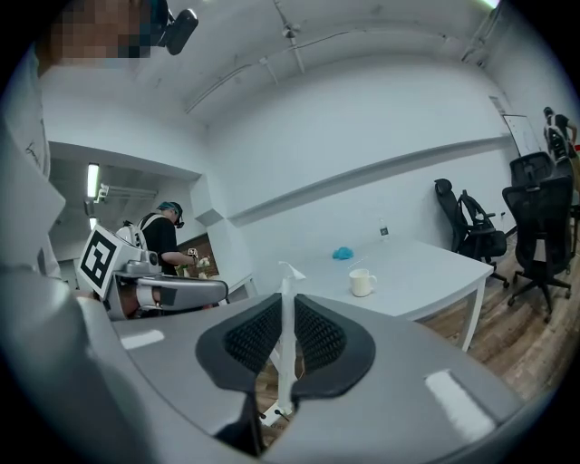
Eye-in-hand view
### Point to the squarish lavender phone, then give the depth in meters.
I can't see the squarish lavender phone here.

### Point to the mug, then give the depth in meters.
(362, 283), 0.49 meters

